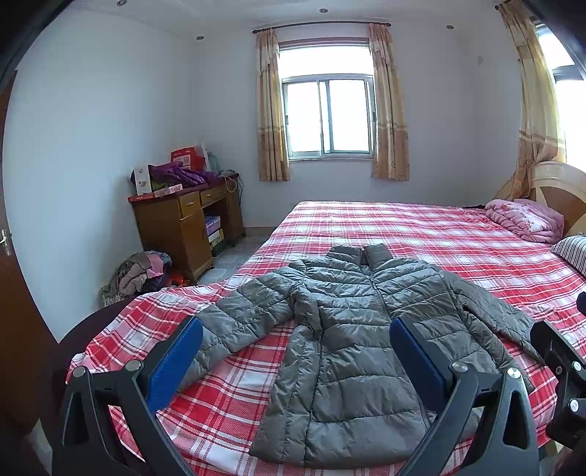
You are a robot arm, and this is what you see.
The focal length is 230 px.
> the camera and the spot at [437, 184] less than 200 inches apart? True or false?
true
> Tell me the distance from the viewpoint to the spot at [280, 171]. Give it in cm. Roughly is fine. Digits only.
235
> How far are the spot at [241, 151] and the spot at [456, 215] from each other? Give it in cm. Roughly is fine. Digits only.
230
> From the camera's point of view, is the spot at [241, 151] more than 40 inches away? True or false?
true
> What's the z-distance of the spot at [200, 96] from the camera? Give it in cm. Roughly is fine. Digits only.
219
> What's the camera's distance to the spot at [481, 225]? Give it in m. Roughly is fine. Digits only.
1.04
